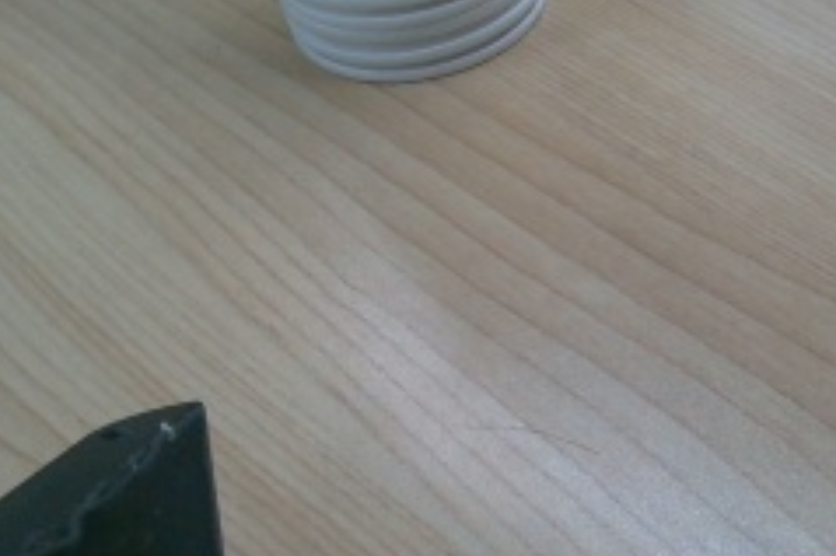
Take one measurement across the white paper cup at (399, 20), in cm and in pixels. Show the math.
Real size ≈ 6.4 cm
Opposite edges: (288, 20), (536, 20)
Size in pixels = 536 - 288 = 248 px
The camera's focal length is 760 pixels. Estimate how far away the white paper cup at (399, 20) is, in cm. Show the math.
Distance = focal length · real size / size in pixels = 760 · 6.4 / 248 = 19.6 cm
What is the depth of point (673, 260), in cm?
15.7
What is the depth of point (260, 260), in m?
0.170
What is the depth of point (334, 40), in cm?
19.0
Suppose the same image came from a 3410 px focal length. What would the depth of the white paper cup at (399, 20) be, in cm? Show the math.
Distance = focal length · real size / size in pixels = 3410 · 6.4 / 248 = 88.0 cm
